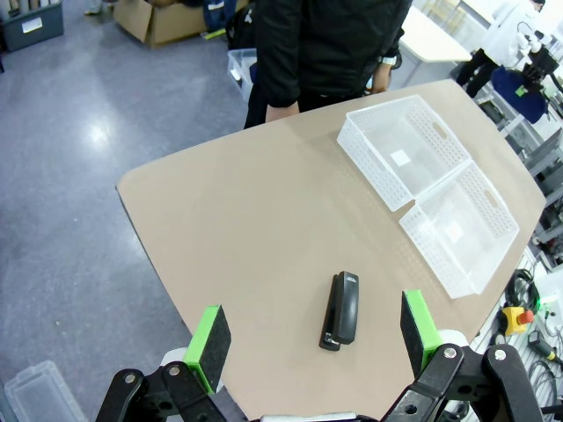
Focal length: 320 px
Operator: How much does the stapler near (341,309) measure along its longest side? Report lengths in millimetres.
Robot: 123 millimeters
